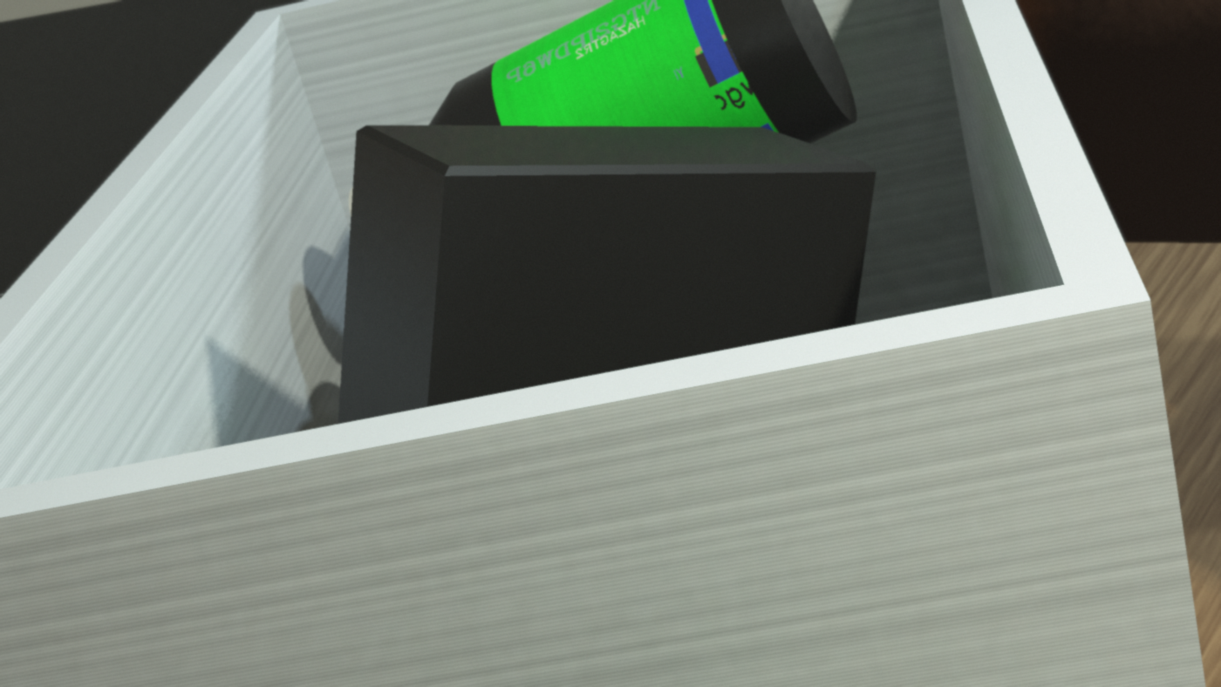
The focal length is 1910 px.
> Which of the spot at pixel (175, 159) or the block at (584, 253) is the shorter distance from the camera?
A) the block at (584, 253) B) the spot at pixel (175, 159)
A) the block at (584, 253)
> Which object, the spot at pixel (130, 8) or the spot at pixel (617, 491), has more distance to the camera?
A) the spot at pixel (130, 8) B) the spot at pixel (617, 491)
A) the spot at pixel (130, 8)
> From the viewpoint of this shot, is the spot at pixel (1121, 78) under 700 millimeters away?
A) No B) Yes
A) No
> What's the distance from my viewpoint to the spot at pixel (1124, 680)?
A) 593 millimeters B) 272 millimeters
B) 272 millimeters
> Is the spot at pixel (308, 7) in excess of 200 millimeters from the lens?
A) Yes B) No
A) Yes
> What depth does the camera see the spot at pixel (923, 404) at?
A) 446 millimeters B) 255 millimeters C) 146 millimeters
B) 255 millimeters
